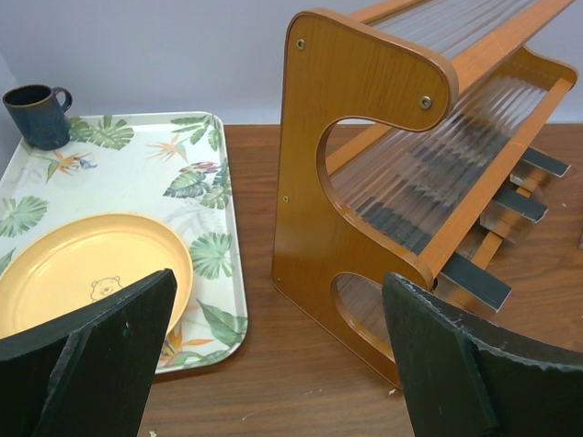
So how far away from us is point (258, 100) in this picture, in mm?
661
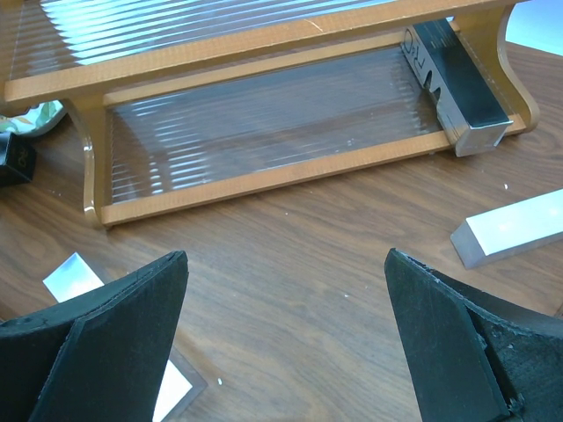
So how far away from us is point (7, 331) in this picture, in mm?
64
